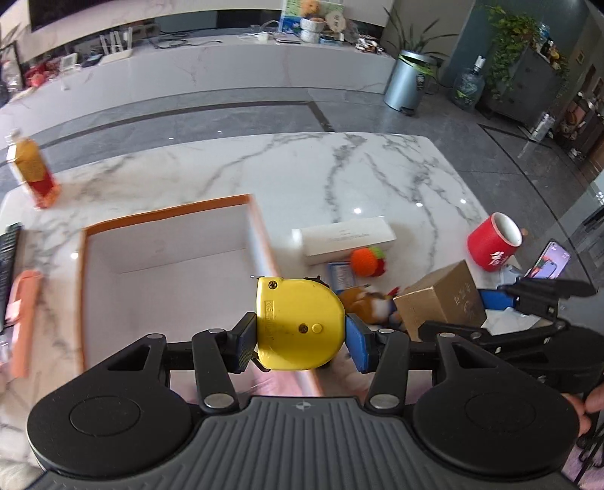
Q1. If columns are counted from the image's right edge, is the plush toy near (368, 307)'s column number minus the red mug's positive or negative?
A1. positive

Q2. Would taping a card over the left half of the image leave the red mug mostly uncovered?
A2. yes

